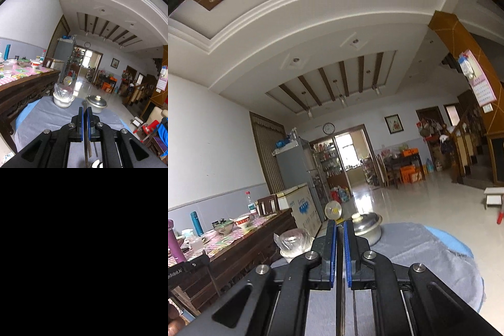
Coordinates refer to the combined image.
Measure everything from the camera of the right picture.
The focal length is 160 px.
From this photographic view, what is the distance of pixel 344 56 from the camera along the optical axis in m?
2.204

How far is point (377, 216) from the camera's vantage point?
2.228ft

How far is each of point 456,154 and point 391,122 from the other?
8.347ft

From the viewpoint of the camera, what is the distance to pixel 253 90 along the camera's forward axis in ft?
7.430

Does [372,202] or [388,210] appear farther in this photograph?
[372,202]

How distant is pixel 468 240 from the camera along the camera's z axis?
3.187 feet

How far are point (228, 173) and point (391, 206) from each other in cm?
273.6

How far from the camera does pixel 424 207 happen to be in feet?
7.072

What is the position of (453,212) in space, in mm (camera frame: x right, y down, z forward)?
(1529, 547, 1598)

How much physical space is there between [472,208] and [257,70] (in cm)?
352.5

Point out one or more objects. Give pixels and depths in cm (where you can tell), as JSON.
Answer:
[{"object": "grey cloth", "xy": [425, 248], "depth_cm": 45.5}, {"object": "thin metal utensil", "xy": [340, 259]}]

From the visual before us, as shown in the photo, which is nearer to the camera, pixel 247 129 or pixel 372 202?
pixel 247 129

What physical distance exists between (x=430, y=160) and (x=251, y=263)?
517.0 cm

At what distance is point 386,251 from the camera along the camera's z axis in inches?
21.47

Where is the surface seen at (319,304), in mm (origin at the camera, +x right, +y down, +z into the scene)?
(-52, 411, 348)

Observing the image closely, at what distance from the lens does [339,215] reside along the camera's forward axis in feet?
9.309

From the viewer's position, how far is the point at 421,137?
178.48 inches
